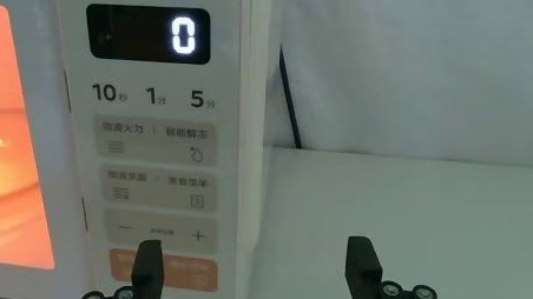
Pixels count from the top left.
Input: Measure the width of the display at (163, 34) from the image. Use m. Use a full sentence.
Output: In reality, the display at (163, 34) is 0.023 m wide.
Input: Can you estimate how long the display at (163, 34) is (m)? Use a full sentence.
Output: Physically, the display at (163, 34) is about 0.051 m in length.
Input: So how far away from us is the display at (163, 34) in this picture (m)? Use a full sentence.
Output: Measured from the camera, the display at (163, 34) is 0.191 m away.
